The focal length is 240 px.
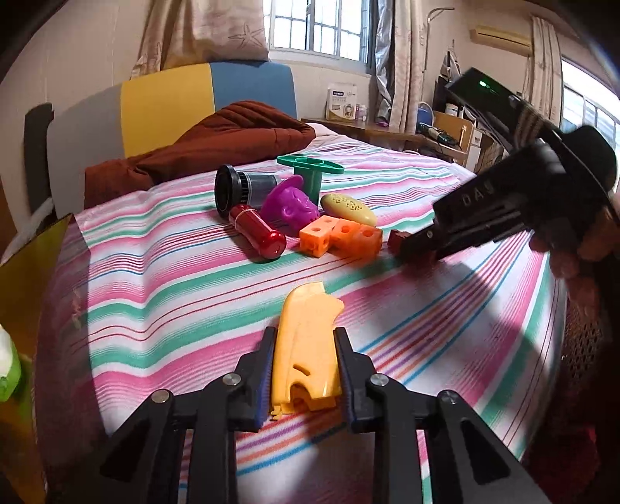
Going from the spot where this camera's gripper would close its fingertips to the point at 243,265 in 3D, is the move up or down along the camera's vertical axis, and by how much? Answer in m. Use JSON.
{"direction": "up", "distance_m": 0.038}

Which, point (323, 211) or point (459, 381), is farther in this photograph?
point (323, 211)

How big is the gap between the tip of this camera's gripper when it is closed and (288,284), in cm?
4.3

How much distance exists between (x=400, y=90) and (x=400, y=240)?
1682 mm

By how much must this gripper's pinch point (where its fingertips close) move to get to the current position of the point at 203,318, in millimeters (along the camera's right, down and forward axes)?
(-63, -5, 6)

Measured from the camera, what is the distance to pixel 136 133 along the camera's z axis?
1.969ft

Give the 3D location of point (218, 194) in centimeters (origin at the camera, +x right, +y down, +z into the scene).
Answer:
(-9.1, -8.0, 23.3)

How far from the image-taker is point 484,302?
0.510 feet

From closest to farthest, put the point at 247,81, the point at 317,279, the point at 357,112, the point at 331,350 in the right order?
the point at 331,350 → the point at 317,279 → the point at 247,81 → the point at 357,112

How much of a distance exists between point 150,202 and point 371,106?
170.5 cm

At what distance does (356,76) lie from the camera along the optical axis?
1194mm

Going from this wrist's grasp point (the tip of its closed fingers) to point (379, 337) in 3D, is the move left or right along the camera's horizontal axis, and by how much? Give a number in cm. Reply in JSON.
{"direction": "right", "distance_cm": 4.4}

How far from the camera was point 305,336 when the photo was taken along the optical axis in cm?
10.9

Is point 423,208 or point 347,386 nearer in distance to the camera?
point 347,386

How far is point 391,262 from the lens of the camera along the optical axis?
0.192 m

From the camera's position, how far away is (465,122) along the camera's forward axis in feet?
4.786

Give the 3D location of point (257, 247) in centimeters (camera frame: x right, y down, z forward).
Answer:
(-3.6, -1.7, 18.0)

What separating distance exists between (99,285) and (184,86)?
2.946ft

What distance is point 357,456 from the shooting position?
78mm

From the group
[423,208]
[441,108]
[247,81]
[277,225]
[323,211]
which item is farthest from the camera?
[441,108]

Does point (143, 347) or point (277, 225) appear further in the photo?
point (277, 225)

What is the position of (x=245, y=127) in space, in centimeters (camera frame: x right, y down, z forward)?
(-14.5, -34.9, 49.8)

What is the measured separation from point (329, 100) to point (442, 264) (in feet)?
3.981

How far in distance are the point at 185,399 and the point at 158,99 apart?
0.993m

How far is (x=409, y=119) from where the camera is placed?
1352 mm

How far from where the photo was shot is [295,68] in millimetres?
997

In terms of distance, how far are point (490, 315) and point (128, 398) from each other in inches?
9.94
